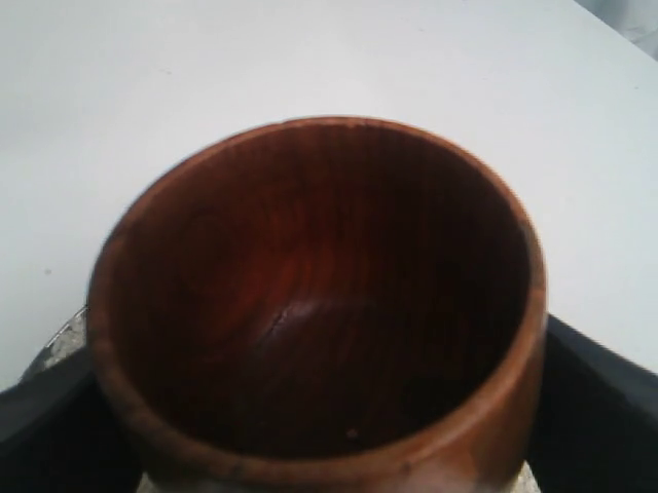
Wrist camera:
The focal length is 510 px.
Q: Which of the spot at pixel (604, 258) and the spot at pixel (295, 114) is at the front, depth-wise?
A. the spot at pixel (295, 114)
B. the spot at pixel (604, 258)
A: B
Q: Say how far the spot at pixel (295, 114) is from the spot at pixel (264, 325).
A. 5.3in
B. 7.8in
C. 11.5in
A: C
Q: quick q: the spot at pixel (550, 62) farther from cam than the spot at pixel (228, 369)?
A. No
B. Yes
A: B
